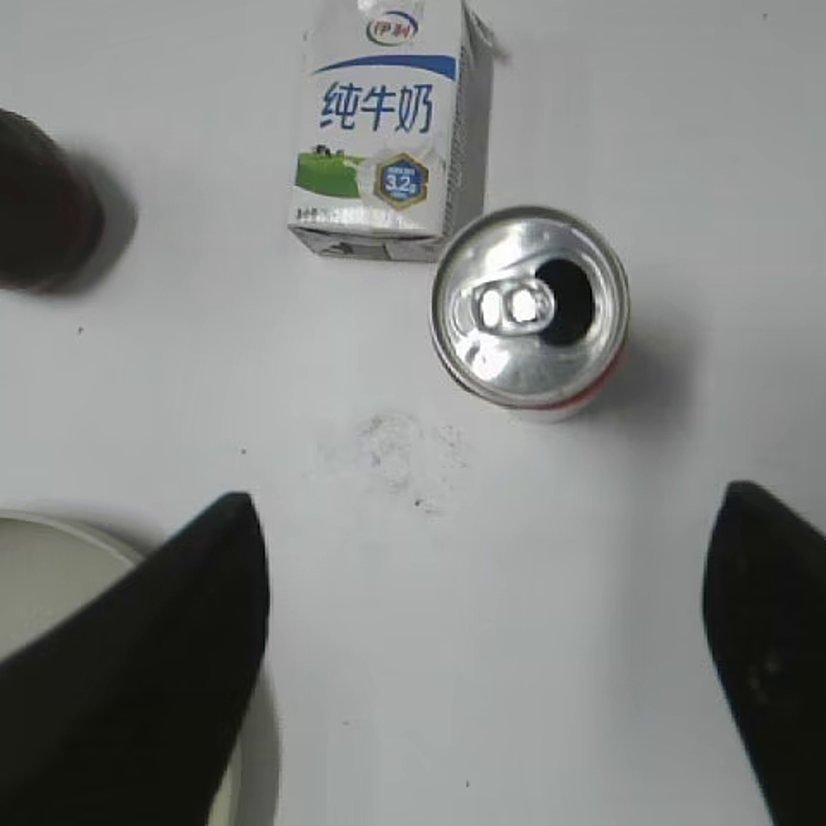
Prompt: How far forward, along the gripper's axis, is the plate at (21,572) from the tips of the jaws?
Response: Approx. 0.206 m

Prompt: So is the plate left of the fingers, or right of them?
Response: Left

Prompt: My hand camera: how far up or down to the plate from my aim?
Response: 0.154 m down

